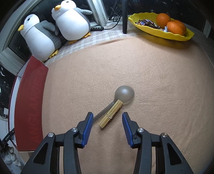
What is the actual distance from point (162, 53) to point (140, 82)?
0.122m

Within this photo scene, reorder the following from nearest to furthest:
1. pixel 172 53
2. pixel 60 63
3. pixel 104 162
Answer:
pixel 104 162
pixel 172 53
pixel 60 63

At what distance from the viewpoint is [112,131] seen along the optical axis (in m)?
0.144

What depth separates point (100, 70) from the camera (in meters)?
0.197

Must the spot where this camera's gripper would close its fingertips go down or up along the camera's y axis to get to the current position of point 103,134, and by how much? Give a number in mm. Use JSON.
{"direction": "down", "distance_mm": 44}

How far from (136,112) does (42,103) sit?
27.9 centimetres

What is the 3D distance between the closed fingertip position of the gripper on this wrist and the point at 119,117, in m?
0.031

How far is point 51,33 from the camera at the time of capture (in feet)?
0.744

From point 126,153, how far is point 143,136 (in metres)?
0.092

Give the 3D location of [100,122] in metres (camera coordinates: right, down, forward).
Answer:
(-0.013, 0.054, 0.144)

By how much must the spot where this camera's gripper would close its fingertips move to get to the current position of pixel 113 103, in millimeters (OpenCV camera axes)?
(11, -15, 30)

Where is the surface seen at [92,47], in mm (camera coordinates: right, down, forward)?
(-49, -152, 240)

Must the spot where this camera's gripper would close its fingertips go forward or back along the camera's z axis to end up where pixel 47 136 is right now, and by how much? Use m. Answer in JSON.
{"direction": "back", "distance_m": 0.070}

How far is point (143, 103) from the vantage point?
0.485 ft

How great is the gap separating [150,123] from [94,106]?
4.58 inches

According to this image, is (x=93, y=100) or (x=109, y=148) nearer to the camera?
(x=109, y=148)

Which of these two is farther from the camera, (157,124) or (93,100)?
(93,100)

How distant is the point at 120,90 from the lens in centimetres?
16.2

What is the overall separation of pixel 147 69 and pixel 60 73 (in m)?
0.255

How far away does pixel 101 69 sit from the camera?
19.8 cm

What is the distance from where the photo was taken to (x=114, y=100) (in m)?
0.161

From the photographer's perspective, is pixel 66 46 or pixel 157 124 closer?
pixel 157 124

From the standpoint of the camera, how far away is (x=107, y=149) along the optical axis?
132mm

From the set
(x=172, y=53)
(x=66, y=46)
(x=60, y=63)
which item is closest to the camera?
(x=172, y=53)

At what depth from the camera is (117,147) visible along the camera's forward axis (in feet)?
0.426

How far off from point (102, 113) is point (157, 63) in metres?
0.176

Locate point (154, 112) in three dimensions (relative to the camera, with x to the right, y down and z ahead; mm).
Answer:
(90, 38, 136)
